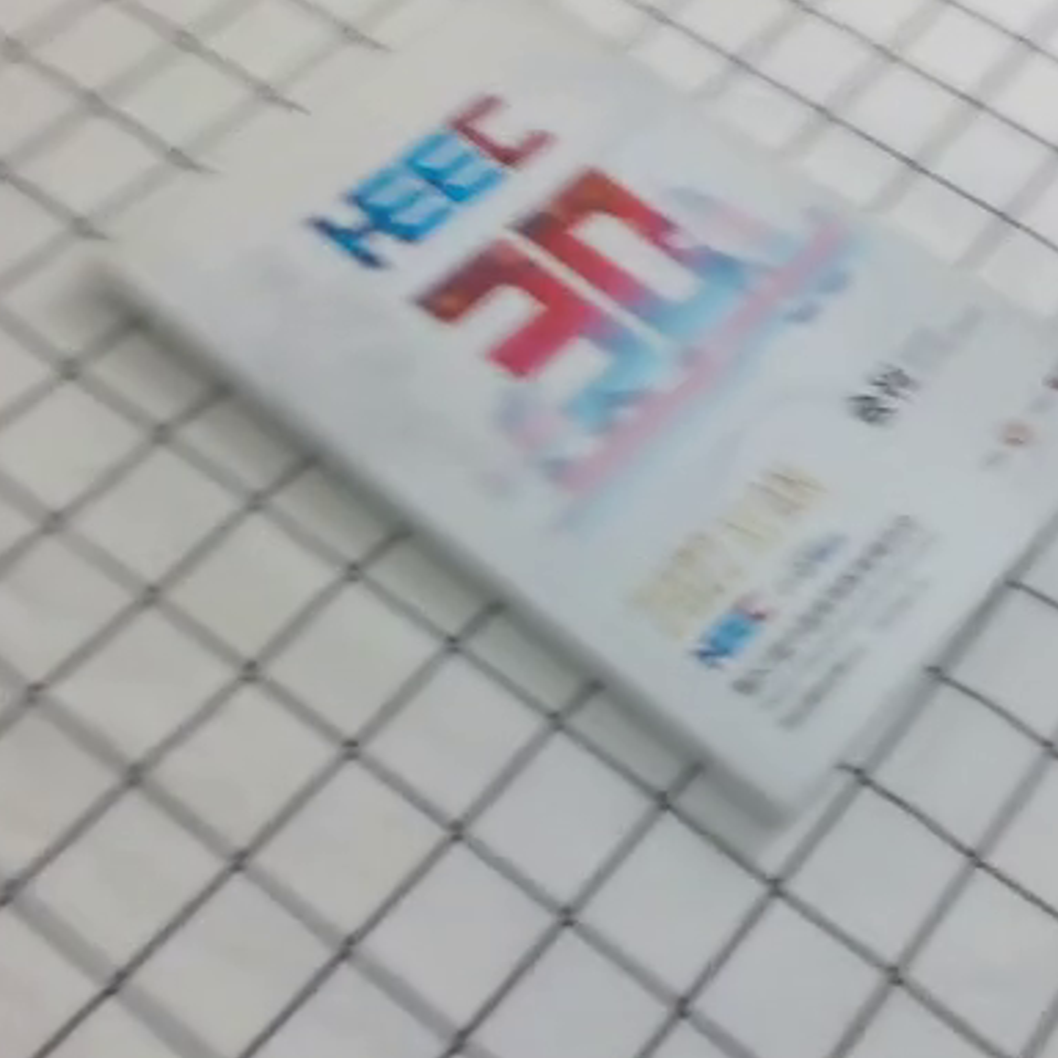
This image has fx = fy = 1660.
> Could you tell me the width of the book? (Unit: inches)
11.6 inches
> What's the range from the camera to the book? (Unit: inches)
21.9 inches
